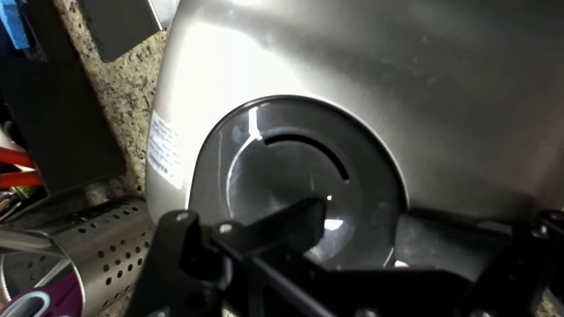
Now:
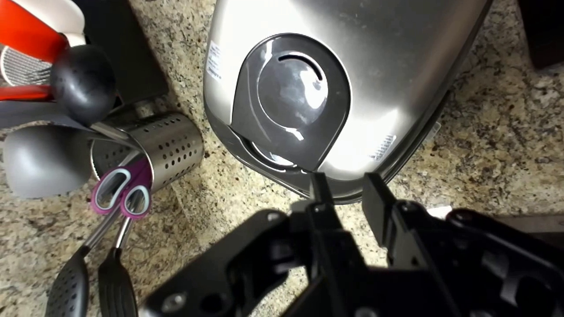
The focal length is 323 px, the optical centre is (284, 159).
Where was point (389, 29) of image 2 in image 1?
[482, 84]
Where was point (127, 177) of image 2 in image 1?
[45, 303]
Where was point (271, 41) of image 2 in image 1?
[251, 111]
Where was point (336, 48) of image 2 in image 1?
[376, 120]
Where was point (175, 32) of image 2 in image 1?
[136, 99]
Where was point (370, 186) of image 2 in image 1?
on the gripper
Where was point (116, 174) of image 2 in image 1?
[30, 299]
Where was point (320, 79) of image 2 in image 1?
[345, 178]
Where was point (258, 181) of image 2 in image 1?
hidden
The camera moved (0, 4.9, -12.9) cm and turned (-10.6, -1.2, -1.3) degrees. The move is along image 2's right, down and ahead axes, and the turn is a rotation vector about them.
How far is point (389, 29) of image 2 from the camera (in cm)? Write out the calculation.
In image 1: (482, 84)
Lens distortion: small
With the camera's turn undone = (482, 84) rotated by (10.6, 1.2, 1.3) degrees = (507, 21)
Parallax in x = 507 − 389 = 118 px
Pixels from centre = 507 − 284 = 223 px
Depth = (focal length × move right − pixels from centre × move ahead) / parallax = (323 × 0 − 223 × (-12.9)) / 118 = (0 − (-2876.7)) / 118 = 2876.7 / 118 = 24.4 cm
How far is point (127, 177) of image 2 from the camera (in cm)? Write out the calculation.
In image 1: (45, 303)
Lens distortion: small
With the camera's turn undone = (45, 303) rotated by (10.6, 1.2, 1.3) degrees = (67, 230)
Parallax in x = 67 − 127 = -60 px
Pixels from centre = 67 − 284 = -217 px
Depth = (focal length × move right − pixels from centre × move ahead) / parallax = (323 × 0 − (-217) × (-12.9)) / (-60) = (0 − 2799.3) / (-60) = -2799.3 / (-60) = 46.7 cm
